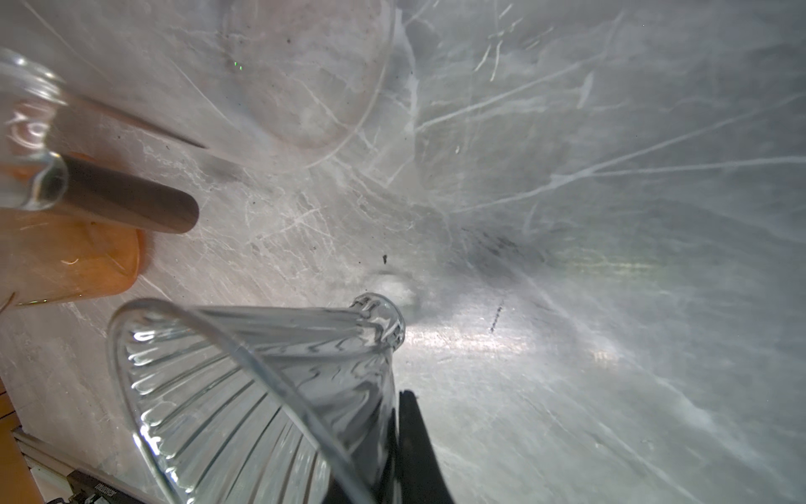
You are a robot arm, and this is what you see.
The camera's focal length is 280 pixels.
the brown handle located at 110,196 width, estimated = 19 mm
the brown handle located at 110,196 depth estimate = 107 mm
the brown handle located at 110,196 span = 57 mm
